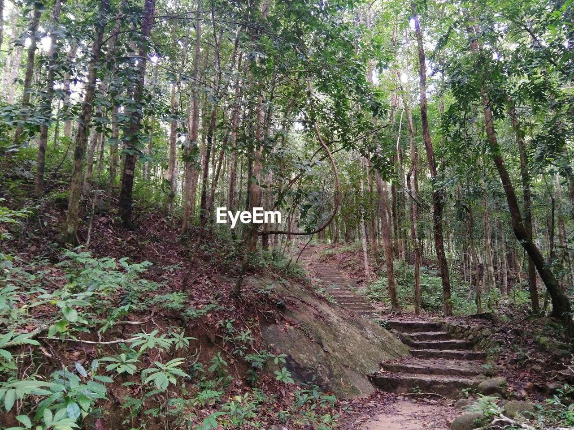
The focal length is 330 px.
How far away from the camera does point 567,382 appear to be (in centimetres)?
586

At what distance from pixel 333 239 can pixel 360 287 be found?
14001 mm

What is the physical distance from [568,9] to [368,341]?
7.56 metres

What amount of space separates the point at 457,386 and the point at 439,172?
601cm

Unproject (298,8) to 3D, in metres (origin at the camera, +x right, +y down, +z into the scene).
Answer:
(0.18, -3.19, 5.13)

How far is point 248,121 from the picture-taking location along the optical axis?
516 centimetres

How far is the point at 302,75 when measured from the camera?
592 cm

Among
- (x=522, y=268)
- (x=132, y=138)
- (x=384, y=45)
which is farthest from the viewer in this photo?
(x=522, y=268)

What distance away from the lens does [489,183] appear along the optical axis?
8336 mm

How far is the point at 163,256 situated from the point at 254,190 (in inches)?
109

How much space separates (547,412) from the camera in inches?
177

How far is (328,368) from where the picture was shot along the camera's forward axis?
6.23 m

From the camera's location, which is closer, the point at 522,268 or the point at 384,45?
the point at 384,45

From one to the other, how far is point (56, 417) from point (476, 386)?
684cm

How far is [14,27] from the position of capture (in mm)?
12656

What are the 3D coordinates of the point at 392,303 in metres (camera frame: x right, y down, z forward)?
(3.75, 3.15, 11.81)

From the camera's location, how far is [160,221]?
27.8 ft

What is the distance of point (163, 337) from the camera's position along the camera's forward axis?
2.62 meters

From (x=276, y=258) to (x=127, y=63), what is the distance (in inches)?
242

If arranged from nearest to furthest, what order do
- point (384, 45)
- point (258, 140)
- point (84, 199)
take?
point (258, 140)
point (84, 199)
point (384, 45)

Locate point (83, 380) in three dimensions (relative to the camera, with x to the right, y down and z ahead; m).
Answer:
(-1.71, 1.40, 2.80)

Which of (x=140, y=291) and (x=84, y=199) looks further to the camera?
(x=84, y=199)

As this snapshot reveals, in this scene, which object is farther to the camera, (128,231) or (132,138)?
(128,231)
